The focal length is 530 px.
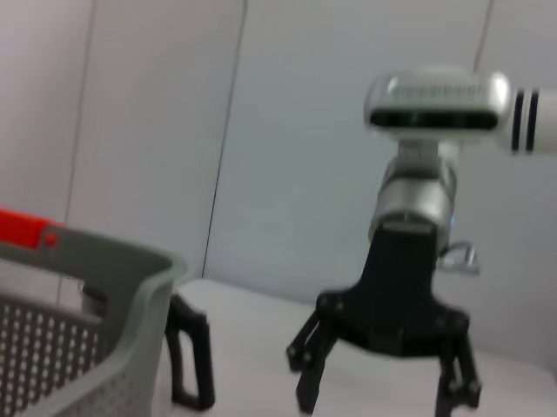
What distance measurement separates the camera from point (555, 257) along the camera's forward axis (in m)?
0.766

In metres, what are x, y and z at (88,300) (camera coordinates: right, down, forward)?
(-0.154, 0.074, 0.447)

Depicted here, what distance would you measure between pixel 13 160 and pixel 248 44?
1.597ft

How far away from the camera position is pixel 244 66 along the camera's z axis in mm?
889

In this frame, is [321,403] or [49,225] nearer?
[49,225]

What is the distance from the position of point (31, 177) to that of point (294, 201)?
0.445 m

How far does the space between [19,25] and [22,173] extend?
137 mm

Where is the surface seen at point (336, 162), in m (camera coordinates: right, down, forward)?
(0.102, -0.079, 0.852)

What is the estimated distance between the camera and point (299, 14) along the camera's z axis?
853mm

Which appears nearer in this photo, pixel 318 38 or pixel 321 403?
pixel 321 403

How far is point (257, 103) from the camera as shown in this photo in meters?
0.887

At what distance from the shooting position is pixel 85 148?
0.601 m

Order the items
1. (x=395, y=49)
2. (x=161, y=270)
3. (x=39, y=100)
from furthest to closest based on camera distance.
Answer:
(x=395, y=49) → (x=39, y=100) → (x=161, y=270)

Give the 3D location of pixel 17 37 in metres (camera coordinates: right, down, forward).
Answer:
(-0.232, -0.159, 0.487)

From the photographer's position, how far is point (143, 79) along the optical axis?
679mm

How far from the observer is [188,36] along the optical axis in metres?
0.760

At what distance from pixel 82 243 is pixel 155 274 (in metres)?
0.065

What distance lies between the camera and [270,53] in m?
0.874

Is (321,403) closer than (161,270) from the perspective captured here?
No

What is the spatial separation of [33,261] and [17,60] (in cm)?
21.4

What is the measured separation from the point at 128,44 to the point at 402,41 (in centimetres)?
40.8

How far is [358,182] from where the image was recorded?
33.25 inches

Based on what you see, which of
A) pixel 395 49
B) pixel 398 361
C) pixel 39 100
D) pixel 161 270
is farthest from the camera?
pixel 395 49
